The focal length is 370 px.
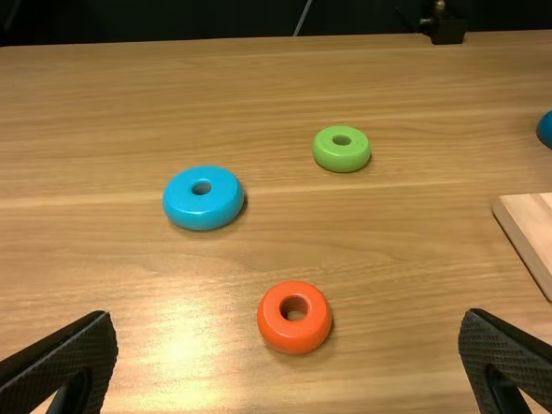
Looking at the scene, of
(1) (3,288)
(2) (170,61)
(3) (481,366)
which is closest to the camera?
(3) (481,366)

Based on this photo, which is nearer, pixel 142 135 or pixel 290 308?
pixel 290 308

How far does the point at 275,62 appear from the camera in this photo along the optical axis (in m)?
0.498

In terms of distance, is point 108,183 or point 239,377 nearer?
point 239,377

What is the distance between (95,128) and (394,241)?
1.059 feet

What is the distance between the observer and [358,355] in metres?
0.208

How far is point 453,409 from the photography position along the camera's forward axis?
7.33 inches

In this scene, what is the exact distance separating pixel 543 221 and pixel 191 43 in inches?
19.89

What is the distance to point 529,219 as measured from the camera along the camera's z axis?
255mm

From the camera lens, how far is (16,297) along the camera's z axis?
243mm

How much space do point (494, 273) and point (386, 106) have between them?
229mm

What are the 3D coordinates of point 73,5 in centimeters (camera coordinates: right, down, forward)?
(-31.8, -31.7, 57.4)

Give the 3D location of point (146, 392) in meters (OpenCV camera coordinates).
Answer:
(-0.070, 0.100, 0.198)

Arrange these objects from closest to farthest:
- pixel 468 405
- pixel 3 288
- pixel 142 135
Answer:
pixel 468 405
pixel 3 288
pixel 142 135

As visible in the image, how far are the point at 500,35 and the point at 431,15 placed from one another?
119 mm

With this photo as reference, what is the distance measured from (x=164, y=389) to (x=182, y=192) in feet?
0.461

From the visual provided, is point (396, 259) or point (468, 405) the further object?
point (396, 259)

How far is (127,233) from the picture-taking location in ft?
0.924

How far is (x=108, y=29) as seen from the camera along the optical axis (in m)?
0.598

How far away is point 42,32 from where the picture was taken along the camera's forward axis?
0.596 meters

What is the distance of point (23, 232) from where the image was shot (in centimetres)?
28.6

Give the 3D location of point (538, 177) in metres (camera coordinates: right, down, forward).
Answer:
(0.233, -0.027, 0.315)

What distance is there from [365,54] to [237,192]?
0.340 m
